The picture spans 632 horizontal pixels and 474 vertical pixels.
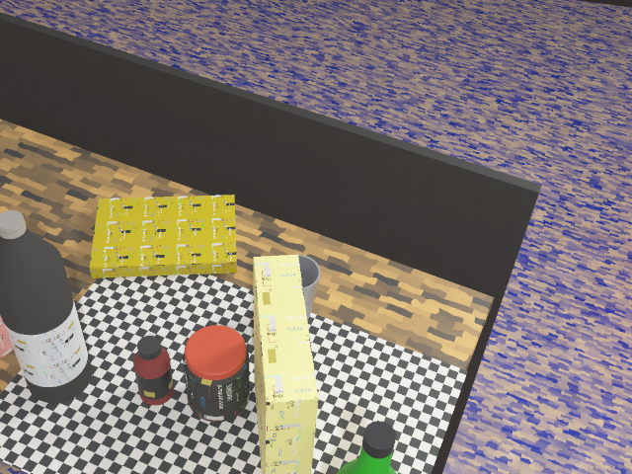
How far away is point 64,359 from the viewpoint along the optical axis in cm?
103.2

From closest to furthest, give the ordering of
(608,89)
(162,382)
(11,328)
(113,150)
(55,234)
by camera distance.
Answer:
(11,328)
(162,382)
(55,234)
(113,150)
(608,89)

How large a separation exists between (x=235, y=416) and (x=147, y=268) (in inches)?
11.60

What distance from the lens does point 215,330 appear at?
1.044 m

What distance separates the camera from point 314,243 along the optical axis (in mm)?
1319

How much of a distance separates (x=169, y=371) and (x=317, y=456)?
0.227 m

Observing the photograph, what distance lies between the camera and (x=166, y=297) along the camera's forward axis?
4.014 ft

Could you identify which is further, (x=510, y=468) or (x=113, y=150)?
(x=510, y=468)

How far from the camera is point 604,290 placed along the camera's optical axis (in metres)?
2.541

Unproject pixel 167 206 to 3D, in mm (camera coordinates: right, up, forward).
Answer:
(-248, 50, 1326)

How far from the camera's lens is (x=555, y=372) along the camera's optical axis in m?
2.313

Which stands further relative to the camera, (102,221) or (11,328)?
(102,221)

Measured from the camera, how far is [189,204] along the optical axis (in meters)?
1.332

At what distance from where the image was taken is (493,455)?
2.118 meters

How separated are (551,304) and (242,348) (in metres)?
1.685

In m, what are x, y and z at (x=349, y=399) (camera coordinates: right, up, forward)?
(0.046, -0.227, 1.114)

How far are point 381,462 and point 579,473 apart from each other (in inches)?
60.69
